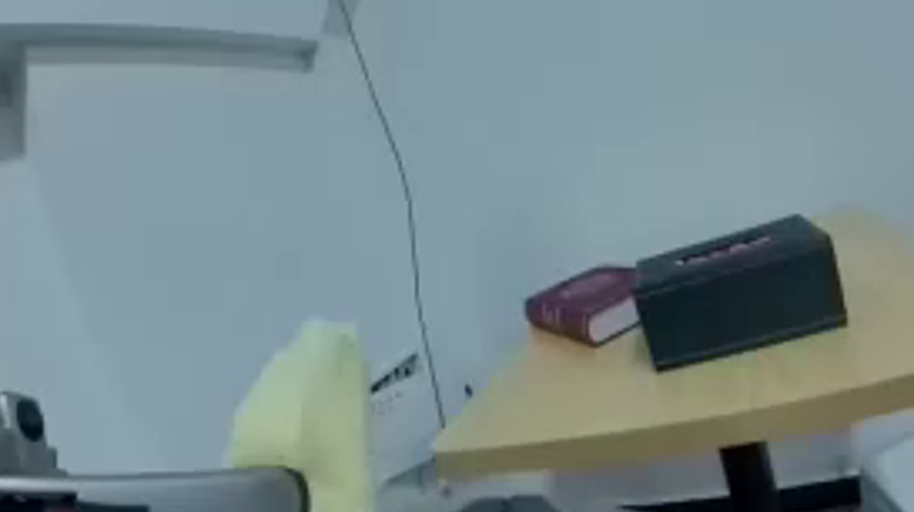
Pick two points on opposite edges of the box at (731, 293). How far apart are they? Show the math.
Actual size: about 19.6 cm
Edge pixels: (637, 318), (835, 266)
Apparent size = sqrt((835 - 637)^2 + (318 - 266)^2) = 205 px
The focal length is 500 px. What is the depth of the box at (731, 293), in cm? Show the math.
Distance from the camera = focal length * actual size / apparent size = 500 * 19.6 / 205 = 47.8 cm
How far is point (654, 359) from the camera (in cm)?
49.8
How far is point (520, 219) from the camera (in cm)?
112.2
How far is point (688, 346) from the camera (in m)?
0.483
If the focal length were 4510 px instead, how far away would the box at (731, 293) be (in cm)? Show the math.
Distance from the camera = focal length * actual size / apparent size = 4510 * 19.6 / 205 = 431.2 cm
